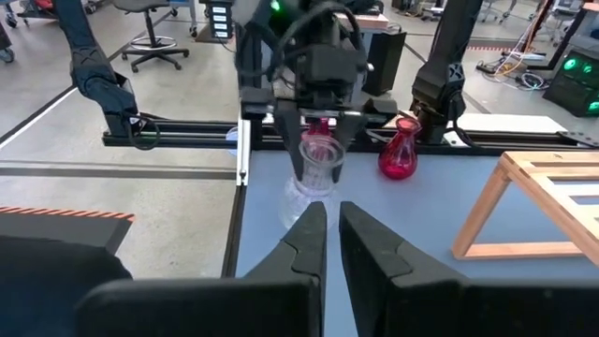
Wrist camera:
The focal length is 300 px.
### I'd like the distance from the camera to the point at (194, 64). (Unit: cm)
298.1 cm

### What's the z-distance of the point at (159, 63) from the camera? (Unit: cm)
295.2 cm

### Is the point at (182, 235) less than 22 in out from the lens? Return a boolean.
false

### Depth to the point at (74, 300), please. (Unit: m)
0.646 m

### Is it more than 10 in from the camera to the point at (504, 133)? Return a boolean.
true

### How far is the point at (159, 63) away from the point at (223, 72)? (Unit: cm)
67.1 cm

